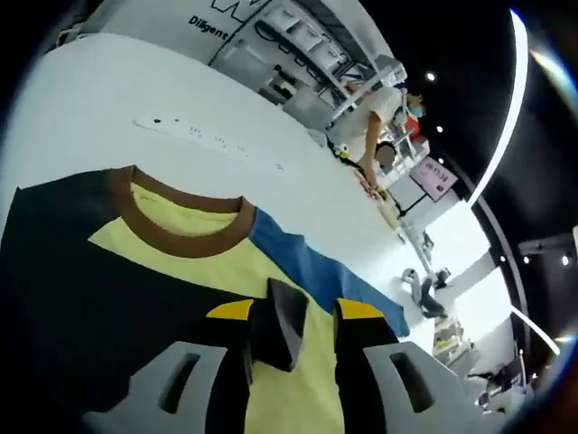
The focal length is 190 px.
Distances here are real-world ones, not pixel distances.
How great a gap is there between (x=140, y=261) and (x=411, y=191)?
495.8cm

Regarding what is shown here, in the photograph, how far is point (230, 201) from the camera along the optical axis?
7.54 inches

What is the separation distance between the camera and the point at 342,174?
79.3cm

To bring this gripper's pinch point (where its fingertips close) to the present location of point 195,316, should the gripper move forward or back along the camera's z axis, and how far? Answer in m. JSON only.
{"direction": "back", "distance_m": 0.026}

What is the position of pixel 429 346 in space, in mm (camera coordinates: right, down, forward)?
(454, 436, 405)

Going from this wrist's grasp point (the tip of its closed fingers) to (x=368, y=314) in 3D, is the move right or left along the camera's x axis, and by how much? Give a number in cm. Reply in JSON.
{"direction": "right", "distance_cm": 4.0}

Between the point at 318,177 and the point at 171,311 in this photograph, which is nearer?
the point at 171,311

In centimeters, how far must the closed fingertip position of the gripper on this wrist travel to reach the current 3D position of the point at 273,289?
3.5

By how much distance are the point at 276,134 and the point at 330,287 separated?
408 millimetres

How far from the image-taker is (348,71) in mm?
2192

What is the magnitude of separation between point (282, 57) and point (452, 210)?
5476mm

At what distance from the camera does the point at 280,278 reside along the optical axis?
178mm

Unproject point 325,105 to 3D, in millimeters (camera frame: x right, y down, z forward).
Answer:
(367, -1281, 1931)

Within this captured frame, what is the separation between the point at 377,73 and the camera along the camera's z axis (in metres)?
1.717

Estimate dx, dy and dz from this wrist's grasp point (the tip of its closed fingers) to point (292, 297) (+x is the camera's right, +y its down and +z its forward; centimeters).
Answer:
(0.1, 2.3, 3.8)

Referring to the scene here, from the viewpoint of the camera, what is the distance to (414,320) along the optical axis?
0.422 m

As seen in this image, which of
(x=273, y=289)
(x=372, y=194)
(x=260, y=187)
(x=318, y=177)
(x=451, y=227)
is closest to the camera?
(x=273, y=289)

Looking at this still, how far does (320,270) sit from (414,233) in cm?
341.6

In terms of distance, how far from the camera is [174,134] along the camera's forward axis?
0.620 ft

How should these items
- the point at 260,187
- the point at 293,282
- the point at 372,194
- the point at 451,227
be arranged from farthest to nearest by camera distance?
the point at 451,227 → the point at 372,194 → the point at 260,187 → the point at 293,282

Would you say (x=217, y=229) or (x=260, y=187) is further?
(x=260, y=187)

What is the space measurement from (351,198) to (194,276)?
0.592m

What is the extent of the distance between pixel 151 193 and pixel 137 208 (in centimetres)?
2.0

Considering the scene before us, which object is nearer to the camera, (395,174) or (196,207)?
(196,207)

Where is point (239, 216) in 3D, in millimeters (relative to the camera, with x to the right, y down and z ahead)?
(-54, 0, 186)

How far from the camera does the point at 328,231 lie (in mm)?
329

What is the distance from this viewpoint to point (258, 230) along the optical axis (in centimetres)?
19.6
